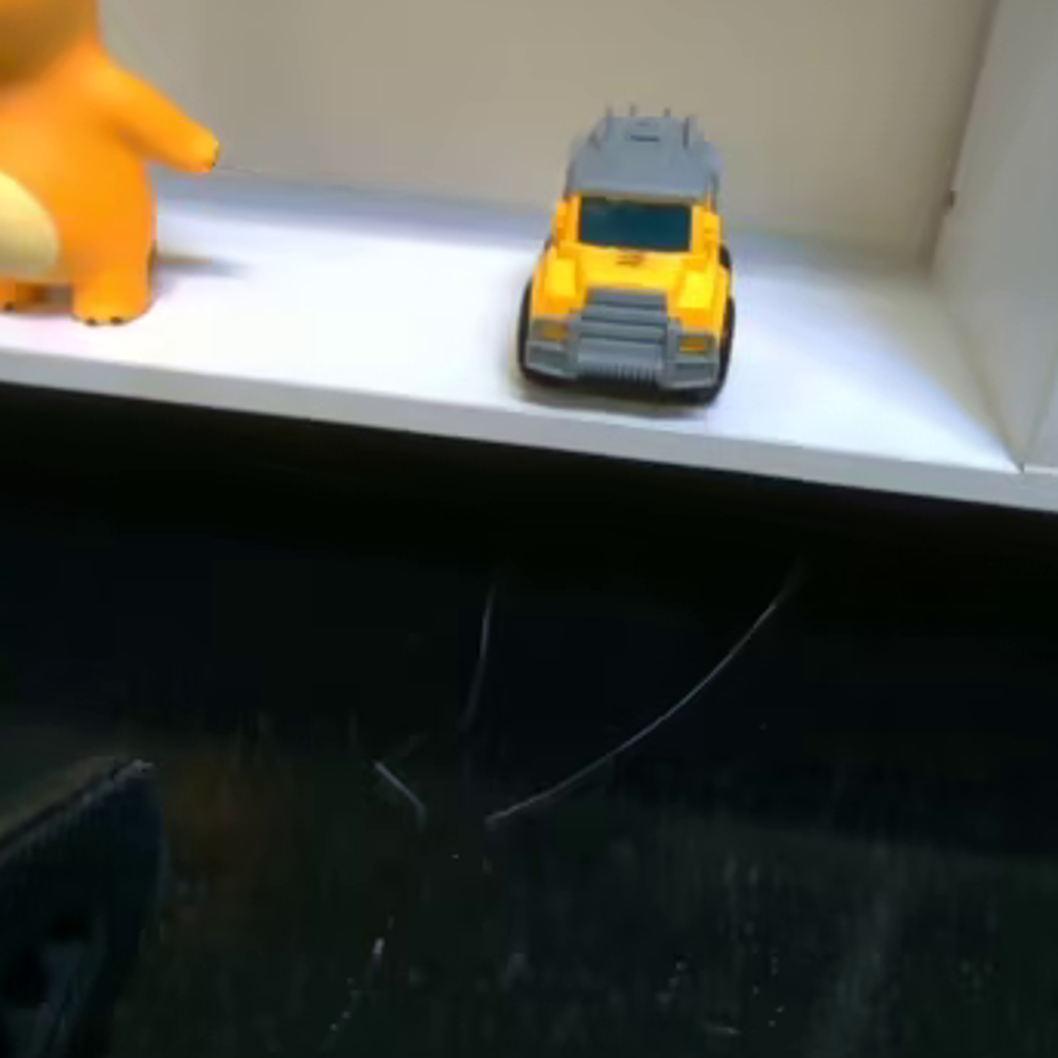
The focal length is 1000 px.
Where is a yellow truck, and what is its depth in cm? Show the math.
Position in the image: (628, 253)
Opposite edges: (545, 241), (731, 266)
Size in pixels = √((731 − 545)² + (266 − 241)²) = 188 px
Actual size ≈ 5.5 cm
Distance = focal length × actual size / size in pixels = 1000 × 5.5 / 188 = 29.3 cm
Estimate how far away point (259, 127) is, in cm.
45.6
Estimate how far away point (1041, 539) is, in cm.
42.0
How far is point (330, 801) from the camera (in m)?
0.284
